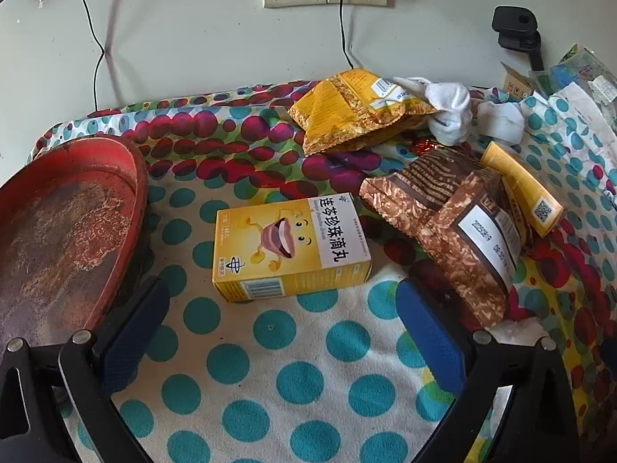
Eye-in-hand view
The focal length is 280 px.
Q: If this photo were flipped top-to-bottom, on which side of centre would the brown snack bag at [447, 200] be: left or right?
A: Right.
Q: If this photo were flipped top to bottom, which half would the brown snack bag at [447, 200] appear in, left or right?
A: Right.
